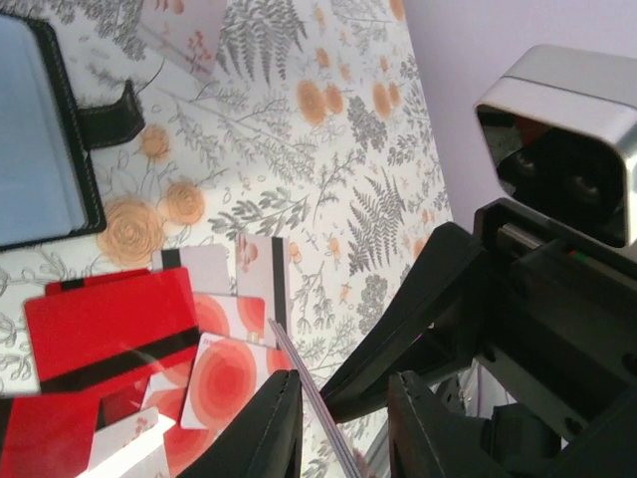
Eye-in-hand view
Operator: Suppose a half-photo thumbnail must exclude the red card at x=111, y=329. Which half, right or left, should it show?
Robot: right
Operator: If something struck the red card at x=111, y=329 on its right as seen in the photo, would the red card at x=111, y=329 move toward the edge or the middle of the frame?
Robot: the edge
